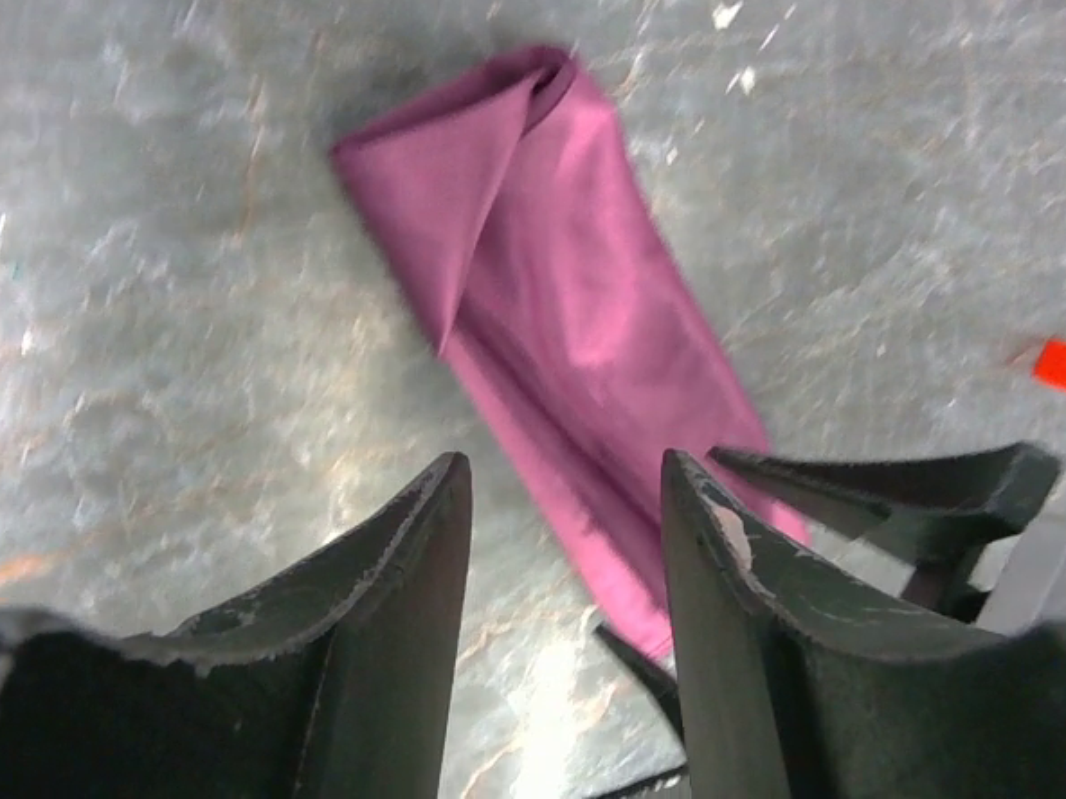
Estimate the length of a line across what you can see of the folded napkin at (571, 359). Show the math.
Actual span ~ 8.8 cm
Edge pixels: (479, 410), (690, 294)
Span in pixels = sqrt((690 - 479)**2 + (410 - 294)**2) = 241 px
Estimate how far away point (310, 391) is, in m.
0.241
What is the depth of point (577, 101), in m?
0.235
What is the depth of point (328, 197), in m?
0.225
